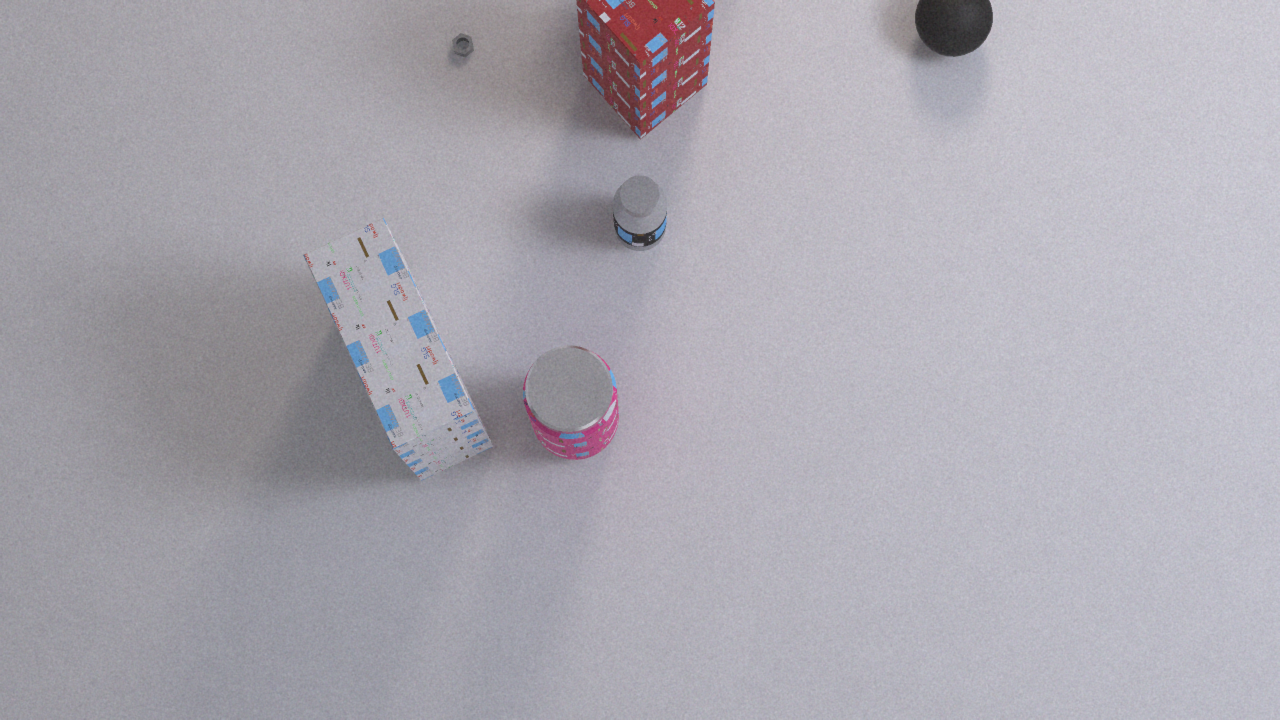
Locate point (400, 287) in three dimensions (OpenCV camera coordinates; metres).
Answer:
(-0.170, -0.051, 1.507)

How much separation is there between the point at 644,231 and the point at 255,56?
364 mm

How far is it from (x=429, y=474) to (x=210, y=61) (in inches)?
15.31

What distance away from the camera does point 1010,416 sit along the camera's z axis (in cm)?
168.7

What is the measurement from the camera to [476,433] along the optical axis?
62.51 inches

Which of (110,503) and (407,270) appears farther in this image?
(110,503)

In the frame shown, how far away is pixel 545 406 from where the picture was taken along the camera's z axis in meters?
1.539

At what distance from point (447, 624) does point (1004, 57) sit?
643mm

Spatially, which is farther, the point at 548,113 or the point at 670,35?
the point at 548,113

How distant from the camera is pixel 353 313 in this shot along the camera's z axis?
1.504 metres

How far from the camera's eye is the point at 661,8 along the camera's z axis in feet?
5.036

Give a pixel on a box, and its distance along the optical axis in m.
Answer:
[645,55], 1.529 m

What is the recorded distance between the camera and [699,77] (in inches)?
66.70

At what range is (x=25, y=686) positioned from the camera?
1652 millimetres

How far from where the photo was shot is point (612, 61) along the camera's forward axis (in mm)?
1602

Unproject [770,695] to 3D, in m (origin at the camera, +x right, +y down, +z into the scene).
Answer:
(0.101, 0.260, 1.650)

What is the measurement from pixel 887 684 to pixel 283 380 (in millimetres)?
533
